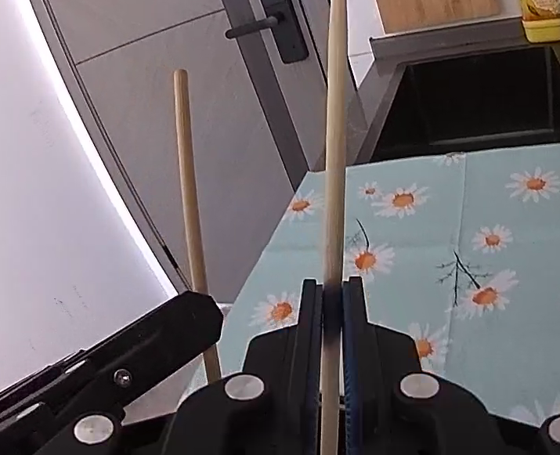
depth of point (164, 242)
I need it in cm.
174.8 cm
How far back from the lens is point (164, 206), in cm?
162.4 cm
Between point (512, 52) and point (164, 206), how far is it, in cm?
120.4 cm
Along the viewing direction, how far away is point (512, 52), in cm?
82.0 cm
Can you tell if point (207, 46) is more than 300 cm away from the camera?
no
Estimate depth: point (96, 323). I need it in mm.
1605 mm
